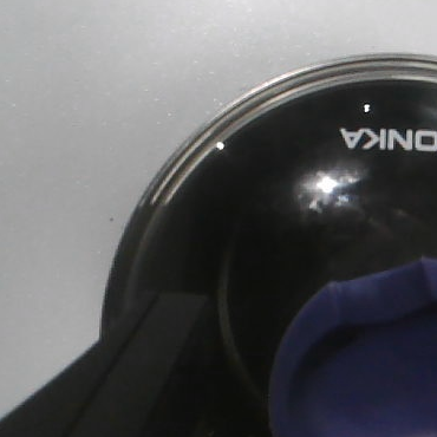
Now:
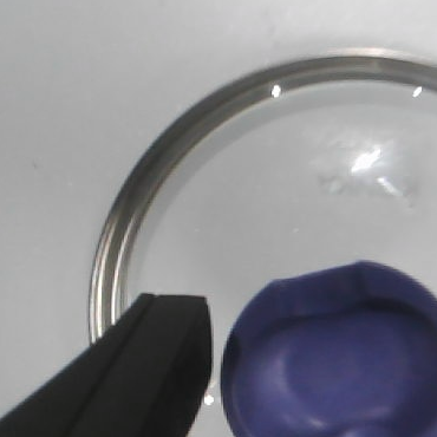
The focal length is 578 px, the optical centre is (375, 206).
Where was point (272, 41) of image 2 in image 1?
out of view
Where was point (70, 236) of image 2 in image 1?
out of view
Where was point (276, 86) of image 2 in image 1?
out of view
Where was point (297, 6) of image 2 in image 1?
out of view
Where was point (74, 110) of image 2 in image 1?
out of view
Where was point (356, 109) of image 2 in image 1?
out of view
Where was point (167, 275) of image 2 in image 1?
out of view
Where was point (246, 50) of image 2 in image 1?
out of view
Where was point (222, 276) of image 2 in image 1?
out of view
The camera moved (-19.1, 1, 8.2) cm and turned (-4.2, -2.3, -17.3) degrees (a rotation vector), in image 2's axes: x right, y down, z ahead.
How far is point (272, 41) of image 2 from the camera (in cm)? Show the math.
Same point in image 1: out of view, so can't triangulate
Depth by eye ~ 19.1 cm
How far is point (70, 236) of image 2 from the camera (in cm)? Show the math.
Same point in image 1: out of view, so can't triangulate
Depth by eye ~ 20.0 cm
